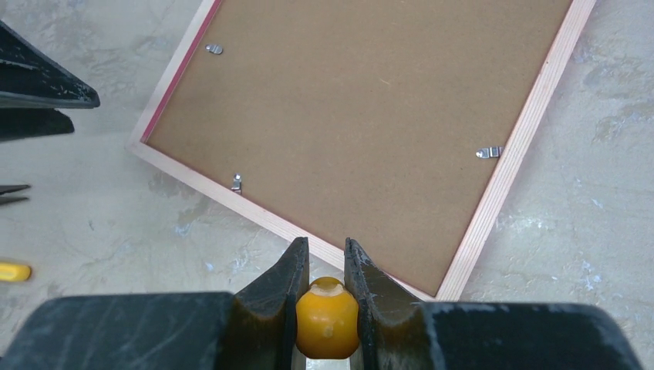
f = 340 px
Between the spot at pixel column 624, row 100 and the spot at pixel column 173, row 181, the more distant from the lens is the spot at pixel column 173, row 181.
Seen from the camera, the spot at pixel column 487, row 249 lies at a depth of 249mm.
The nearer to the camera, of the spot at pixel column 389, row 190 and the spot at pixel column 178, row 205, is the spot at pixel column 389, row 190.
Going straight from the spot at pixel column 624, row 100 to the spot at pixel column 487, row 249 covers 148mm.
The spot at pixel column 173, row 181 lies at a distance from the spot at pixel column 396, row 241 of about 225mm.
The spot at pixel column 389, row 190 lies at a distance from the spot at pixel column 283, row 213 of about 91mm.
